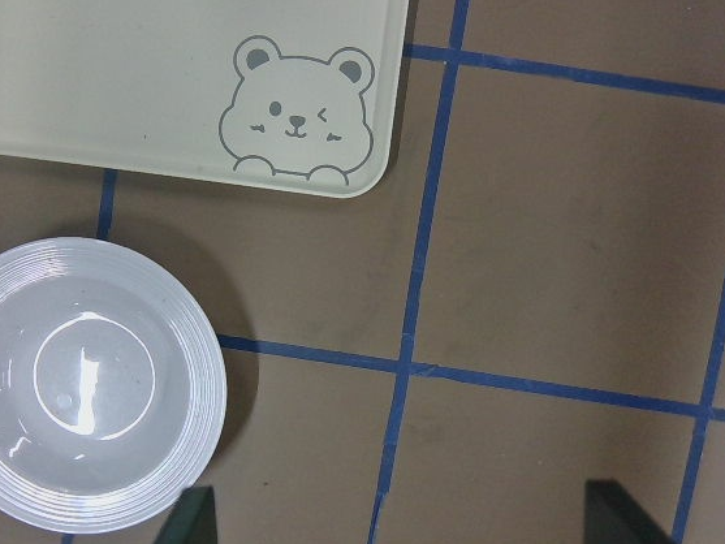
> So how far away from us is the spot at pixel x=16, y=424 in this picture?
45.6 cm or so.
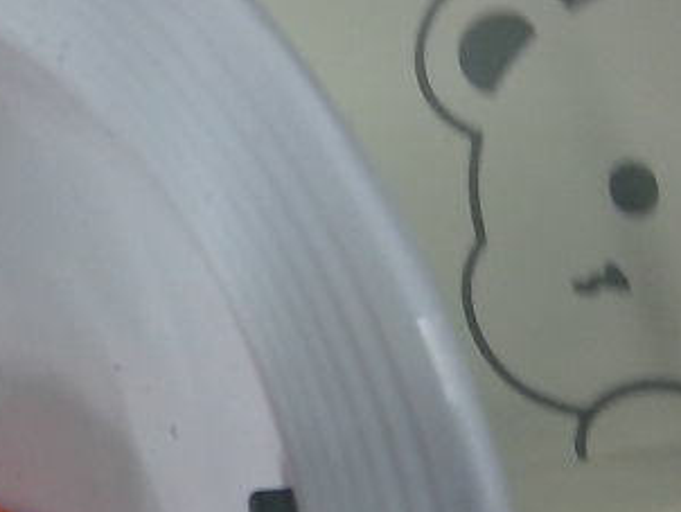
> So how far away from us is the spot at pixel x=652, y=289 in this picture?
20.9 cm or so.
